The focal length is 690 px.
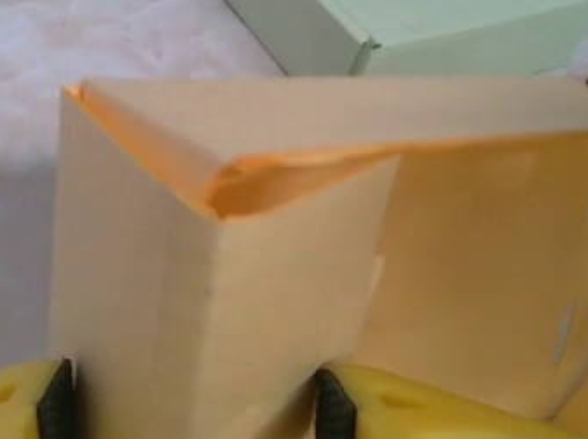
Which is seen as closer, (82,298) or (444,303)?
(82,298)

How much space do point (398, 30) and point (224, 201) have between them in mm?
198

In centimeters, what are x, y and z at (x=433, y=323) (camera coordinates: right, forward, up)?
(3.2, 17.1, -2.4)

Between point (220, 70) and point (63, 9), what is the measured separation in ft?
0.227

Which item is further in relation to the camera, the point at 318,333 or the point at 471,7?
the point at 471,7

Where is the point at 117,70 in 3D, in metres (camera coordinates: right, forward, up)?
(-0.066, 0.251, 0.056)

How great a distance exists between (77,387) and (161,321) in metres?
0.031

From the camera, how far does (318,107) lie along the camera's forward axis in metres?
0.093

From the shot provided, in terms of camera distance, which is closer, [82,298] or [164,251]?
[164,251]

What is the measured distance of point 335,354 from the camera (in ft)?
0.313

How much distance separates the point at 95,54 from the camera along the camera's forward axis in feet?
0.825

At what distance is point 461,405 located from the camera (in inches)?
3.28

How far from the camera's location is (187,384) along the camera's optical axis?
0.073 metres

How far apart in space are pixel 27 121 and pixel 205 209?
179 millimetres

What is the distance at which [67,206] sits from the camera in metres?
0.092

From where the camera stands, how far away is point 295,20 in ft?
0.857

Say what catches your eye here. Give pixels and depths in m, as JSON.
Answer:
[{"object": "paper box", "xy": [222, 279], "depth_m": 0.068}]

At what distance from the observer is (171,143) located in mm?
73
